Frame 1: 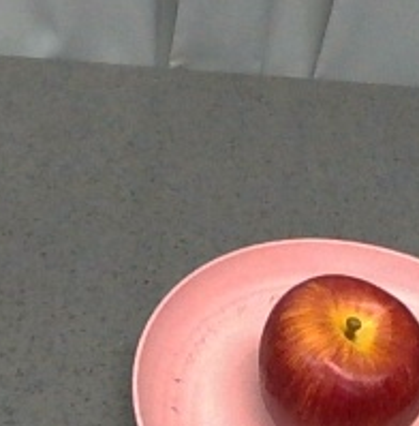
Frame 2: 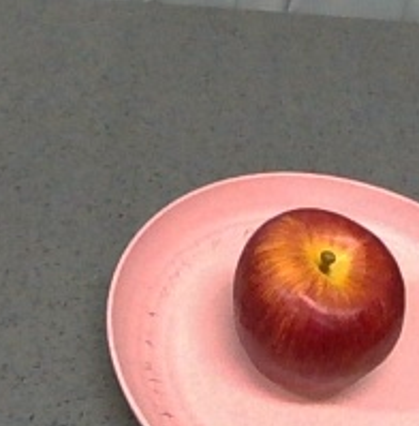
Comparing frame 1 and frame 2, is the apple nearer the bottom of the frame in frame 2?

no

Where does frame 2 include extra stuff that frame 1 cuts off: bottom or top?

bottom

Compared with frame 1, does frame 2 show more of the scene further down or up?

down

